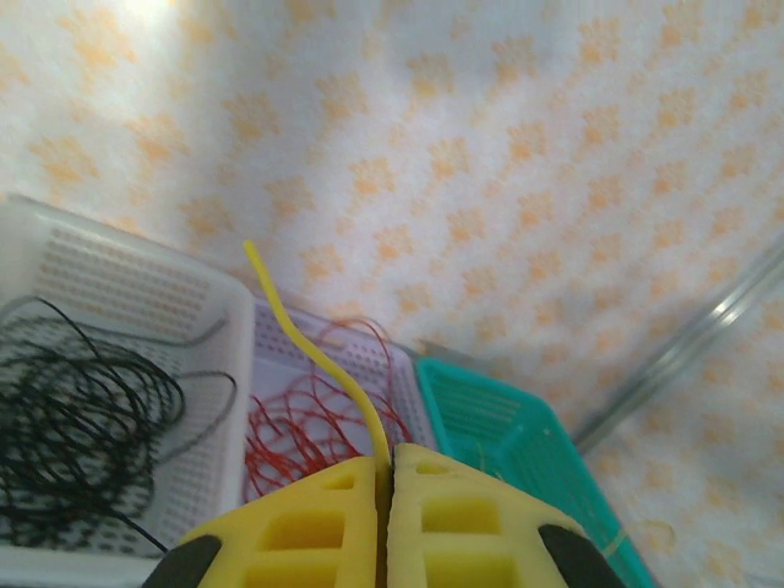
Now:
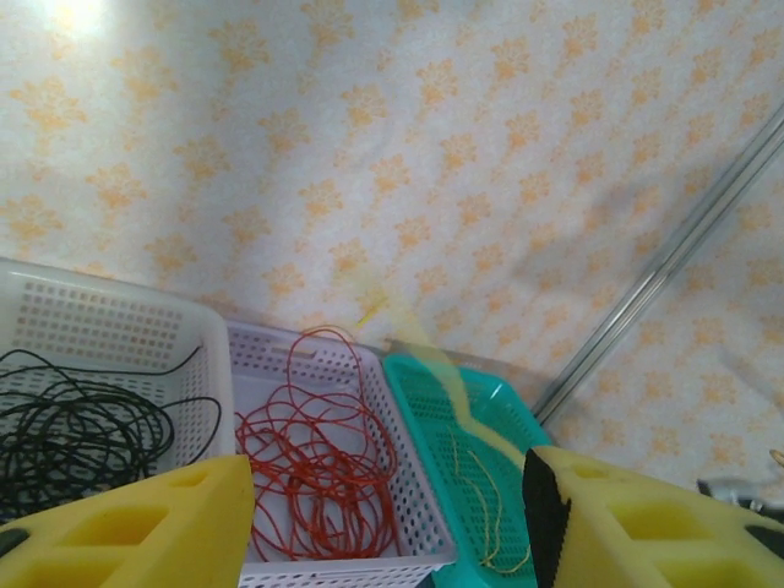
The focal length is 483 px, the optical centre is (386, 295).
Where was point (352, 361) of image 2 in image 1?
[382, 360]
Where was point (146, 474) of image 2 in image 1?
[148, 448]
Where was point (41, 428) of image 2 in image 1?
[45, 383]
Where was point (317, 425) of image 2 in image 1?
[338, 422]
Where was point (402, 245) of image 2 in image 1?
[452, 239]
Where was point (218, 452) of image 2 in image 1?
[227, 434]
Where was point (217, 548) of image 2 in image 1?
on the gripper
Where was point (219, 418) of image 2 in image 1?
[234, 399]
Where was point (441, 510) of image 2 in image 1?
hidden
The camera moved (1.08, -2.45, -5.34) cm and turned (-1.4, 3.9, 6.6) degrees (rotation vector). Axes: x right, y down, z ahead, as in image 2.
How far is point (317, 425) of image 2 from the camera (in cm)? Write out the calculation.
In image 1: (338, 422)
Lens distortion: small
Without the rotation = (338, 422) rotated by (1.4, -3.9, -6.6) degrees = (319, 417)
Parallax in y = 417 - 425 = -8 px, too small to triangulate
Estimated depth: about 66.8 cm
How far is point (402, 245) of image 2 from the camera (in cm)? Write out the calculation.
In image 1: (452, 239)
Lens distortion: small
Without the rotation = (452, 239) rotated by (1.4, -3.9, -6.6) degrees = (411, 222)
Parallax in y = 222 - 245 = -23 px
Pixels from centre = 222 - 295 = -73 px
Depth = (focal length * move down - pixels from centre * move ahead) / parallax = (483 * (-2.45) - (-73) * (-5.34)) / (-23) = (-1183.35 - 389.82) / (-23) = -1573.17 / (-23) = 68.4 cm
